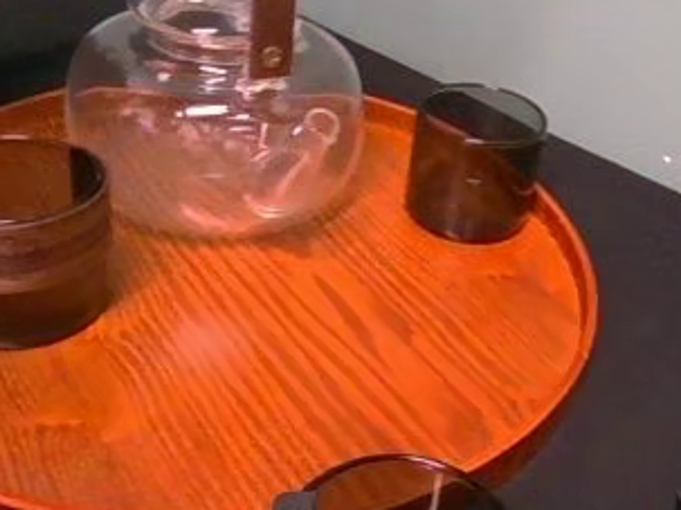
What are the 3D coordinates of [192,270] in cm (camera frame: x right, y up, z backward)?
(-6.5, -0.7, -40.9)

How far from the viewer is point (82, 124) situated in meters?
0.416

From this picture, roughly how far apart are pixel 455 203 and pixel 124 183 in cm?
15.3

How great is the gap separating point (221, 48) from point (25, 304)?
5.30 inches

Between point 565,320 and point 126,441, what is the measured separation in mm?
193

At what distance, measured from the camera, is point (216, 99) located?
1.292 feet

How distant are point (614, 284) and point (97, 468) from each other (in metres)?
0.254

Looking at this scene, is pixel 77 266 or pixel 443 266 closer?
pixel 77 266

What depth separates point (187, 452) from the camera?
1.050ft

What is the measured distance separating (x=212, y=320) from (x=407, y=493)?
0.151m

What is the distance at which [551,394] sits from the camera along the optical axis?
0.353m

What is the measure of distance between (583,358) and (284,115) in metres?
0.167

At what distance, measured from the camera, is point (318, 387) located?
1.155 ft

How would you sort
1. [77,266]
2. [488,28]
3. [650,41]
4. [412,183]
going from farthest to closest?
1. [488,28]
2. [650,41]
3. [412,183]
4. [77,266]

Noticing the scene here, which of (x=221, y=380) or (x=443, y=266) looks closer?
(x=221, y=380)

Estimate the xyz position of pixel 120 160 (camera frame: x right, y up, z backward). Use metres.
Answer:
(-0.095, 0.042, -0.406)

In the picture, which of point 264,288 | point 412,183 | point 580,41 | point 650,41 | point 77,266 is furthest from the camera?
point 580,41

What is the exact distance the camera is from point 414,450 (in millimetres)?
327

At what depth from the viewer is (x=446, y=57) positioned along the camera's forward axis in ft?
2.029

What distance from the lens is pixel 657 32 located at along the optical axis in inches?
19.65

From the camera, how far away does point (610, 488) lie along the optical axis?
1.050ft

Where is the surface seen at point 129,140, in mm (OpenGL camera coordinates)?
(-90, 50, -402)

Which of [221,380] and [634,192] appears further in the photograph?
[634,192]
